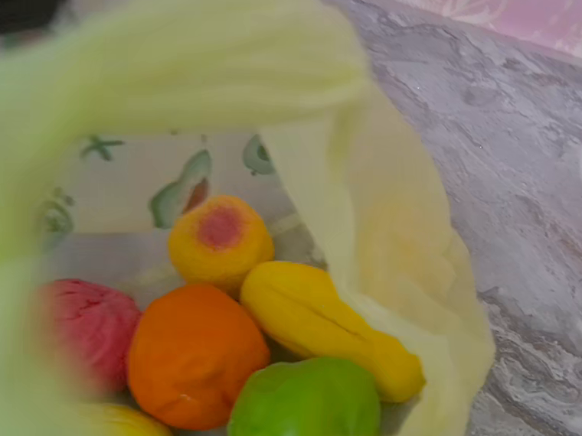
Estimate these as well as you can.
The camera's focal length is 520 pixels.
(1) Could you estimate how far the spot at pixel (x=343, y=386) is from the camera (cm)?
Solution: 25.7
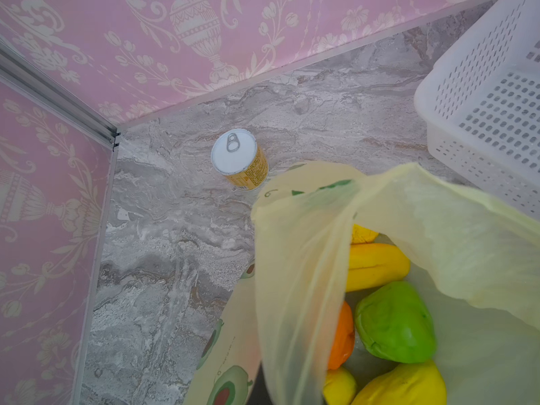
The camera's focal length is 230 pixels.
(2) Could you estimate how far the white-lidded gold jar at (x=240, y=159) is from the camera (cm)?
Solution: 34.2
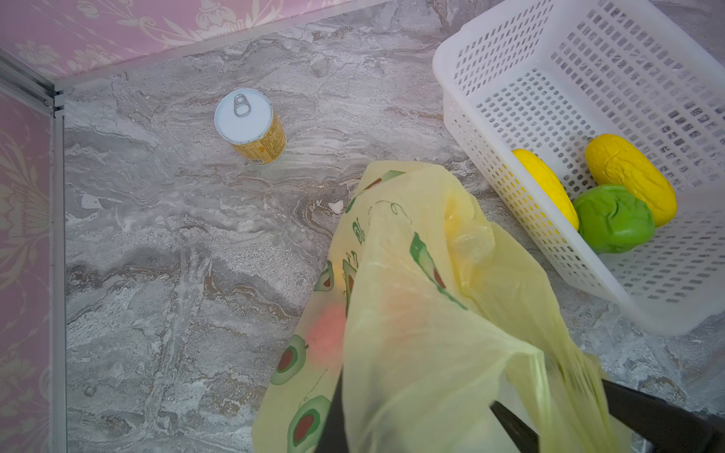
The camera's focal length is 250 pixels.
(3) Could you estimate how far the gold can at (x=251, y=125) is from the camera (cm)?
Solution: 32.4
